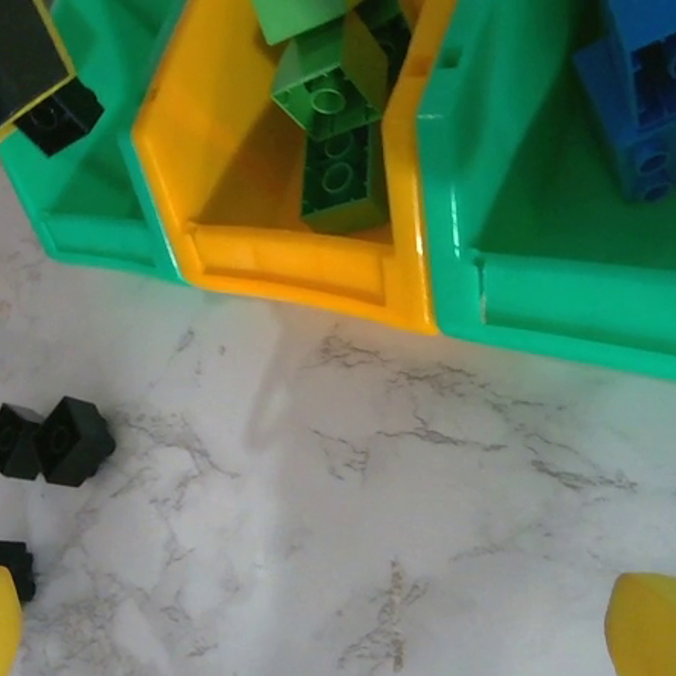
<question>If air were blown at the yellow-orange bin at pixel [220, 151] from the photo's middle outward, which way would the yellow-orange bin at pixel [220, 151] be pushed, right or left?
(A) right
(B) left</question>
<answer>B</answer>
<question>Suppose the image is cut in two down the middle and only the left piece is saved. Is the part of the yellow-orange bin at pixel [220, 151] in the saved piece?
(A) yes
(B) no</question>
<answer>A</answer>
